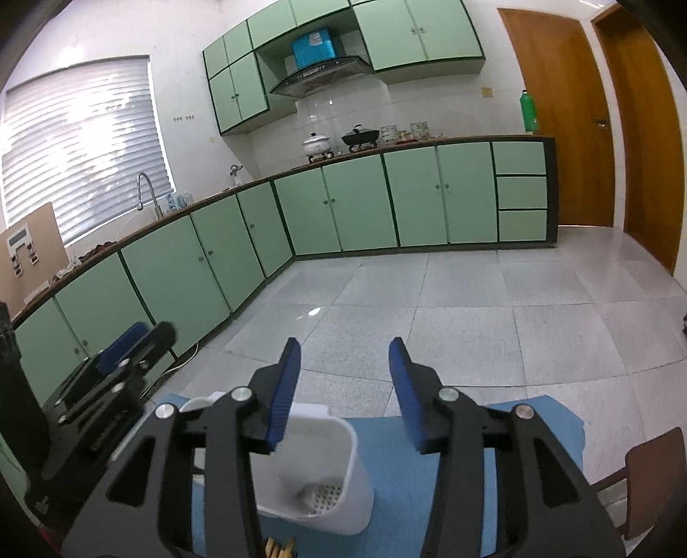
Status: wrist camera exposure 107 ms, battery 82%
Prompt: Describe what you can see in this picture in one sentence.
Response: A kitchen with pale green cabinets along two walls, a window with blinds, cookware under a range hood and brown doors is seen past black gripper fingers, with a white plastic container on a blue surface in front.

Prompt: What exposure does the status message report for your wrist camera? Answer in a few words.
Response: 107 ms

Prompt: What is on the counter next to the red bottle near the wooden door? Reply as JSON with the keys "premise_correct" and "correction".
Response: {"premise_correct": false, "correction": "The bottle near the wooden door is green, not red."}

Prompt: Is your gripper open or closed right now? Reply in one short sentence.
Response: My gripper is open.

Prompt: What depth would a depth sensor at the camera report for the tiled floor located at [472, 309] (metres)? Leave out the unit.
Response: 1.15

Prompt: Quick one: depth of point [246, 138] (metres)? Leave out the unit.
Response: 2.33

Prompt: What's the camera's distance to point [407, 90] (metres)? Leave out the unit.
Response: 1.67

